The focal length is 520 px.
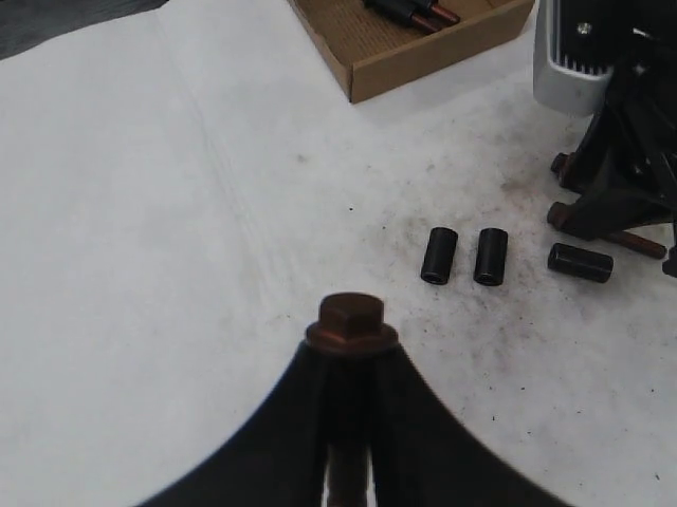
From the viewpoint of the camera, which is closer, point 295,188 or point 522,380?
point 522,380

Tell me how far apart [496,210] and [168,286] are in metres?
0.225

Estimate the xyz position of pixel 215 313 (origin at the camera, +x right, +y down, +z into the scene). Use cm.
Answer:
(-7.9, 5.2, 33.2)

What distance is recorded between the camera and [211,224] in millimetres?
359

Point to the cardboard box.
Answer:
[422,48]

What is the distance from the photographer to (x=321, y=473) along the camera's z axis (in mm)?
89

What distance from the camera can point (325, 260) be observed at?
0.346 m

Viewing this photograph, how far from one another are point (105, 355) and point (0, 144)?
191 mm

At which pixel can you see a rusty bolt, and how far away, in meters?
[351,317], 0.105 meters

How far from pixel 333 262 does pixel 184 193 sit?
0.118 metres

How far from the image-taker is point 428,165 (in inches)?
14.79

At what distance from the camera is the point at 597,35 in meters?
0.197

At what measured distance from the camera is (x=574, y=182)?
1.044 ft

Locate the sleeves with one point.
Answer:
(440, 256)

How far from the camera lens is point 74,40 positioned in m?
0.433

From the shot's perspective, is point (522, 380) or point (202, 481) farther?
point (522, 380)

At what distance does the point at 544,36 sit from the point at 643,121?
0.204 feet

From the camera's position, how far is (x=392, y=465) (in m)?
0.079

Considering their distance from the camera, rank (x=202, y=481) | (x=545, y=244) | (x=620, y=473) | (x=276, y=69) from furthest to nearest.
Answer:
(x=276, y=69) → (x=545, y=244) → (x=620, y=473) → (x=202, y=481)

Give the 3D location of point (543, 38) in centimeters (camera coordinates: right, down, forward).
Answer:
(8.0, -7.6, 20.8)
